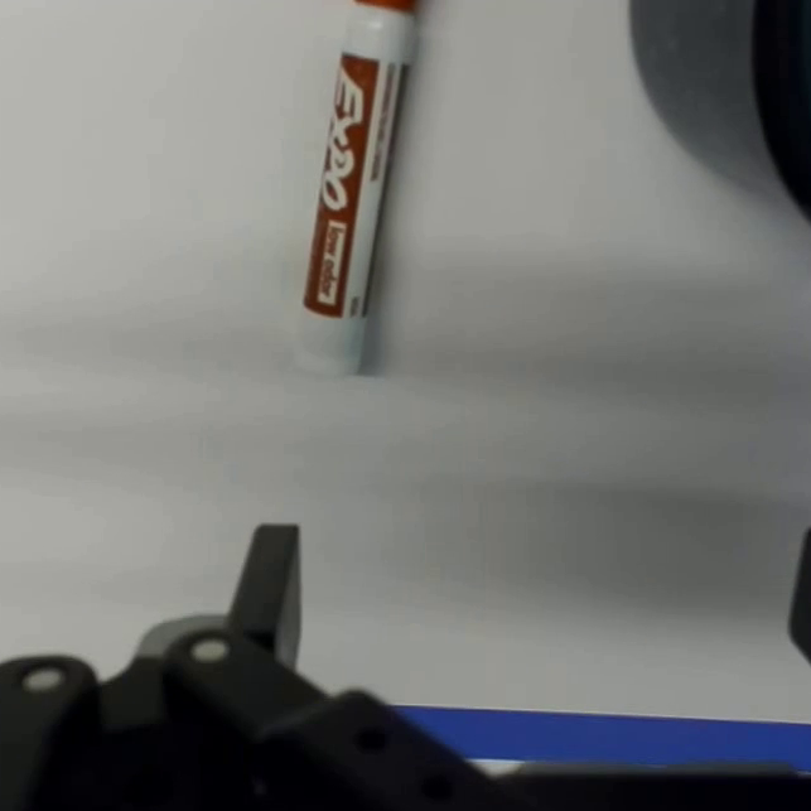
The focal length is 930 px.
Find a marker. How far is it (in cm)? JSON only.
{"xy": [355, 188], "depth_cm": 23.4}
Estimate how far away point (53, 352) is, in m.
0.264
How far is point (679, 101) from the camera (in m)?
0.231
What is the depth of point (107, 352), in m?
0.264
